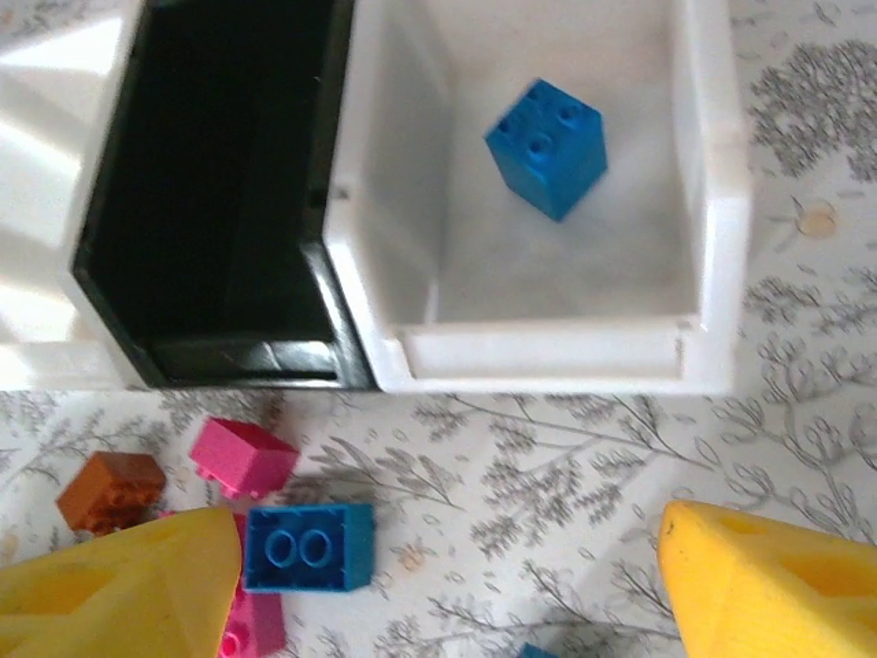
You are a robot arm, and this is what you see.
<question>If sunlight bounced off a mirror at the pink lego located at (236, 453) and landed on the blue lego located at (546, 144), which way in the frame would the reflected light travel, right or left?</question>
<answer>right</answer>
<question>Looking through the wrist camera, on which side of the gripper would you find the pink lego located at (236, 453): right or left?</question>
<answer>left</answer>
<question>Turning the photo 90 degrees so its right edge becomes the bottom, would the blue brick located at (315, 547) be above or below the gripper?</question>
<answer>above</answer>
